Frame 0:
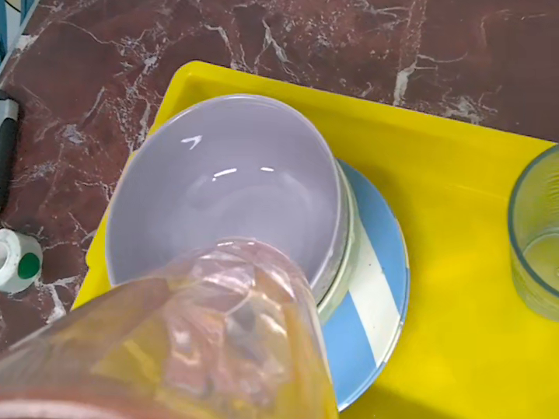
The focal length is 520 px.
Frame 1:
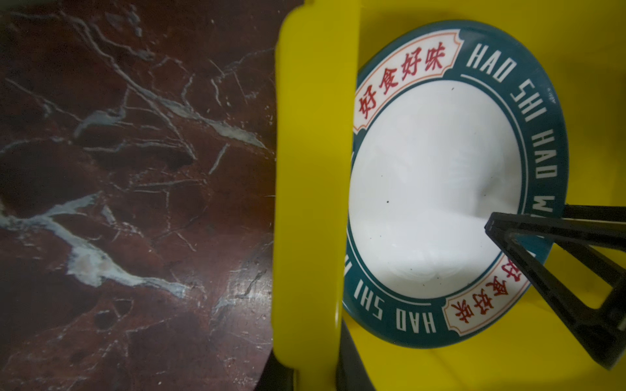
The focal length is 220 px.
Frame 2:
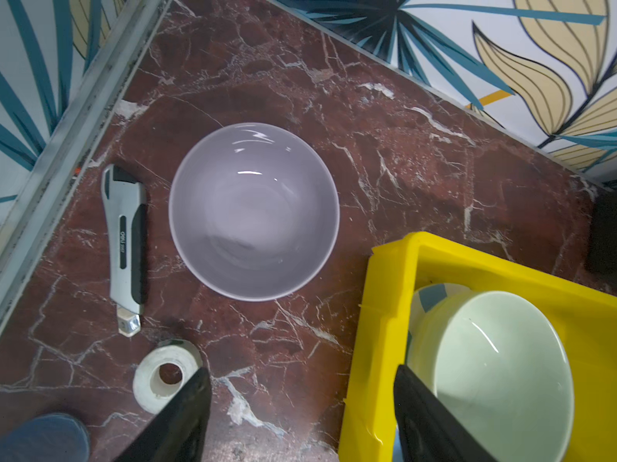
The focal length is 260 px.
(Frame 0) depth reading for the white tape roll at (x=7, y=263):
20.8 in.
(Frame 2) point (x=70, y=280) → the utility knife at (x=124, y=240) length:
2.5 in.
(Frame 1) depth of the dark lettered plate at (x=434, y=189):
6.3 in.
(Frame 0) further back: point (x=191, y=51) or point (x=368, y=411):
Point (x=191, y=51).
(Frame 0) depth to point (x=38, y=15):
25.9 in.
